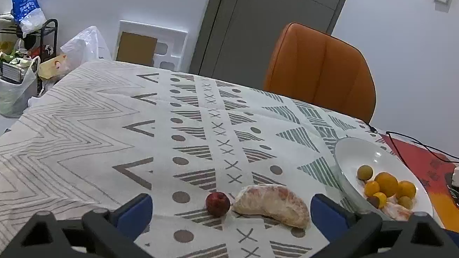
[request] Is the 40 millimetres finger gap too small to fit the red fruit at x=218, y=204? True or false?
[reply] false
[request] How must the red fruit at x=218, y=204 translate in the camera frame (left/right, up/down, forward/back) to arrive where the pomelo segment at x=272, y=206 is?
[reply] right: 57 millimetres / down: 10 millimetres / forward: 25 millimetres
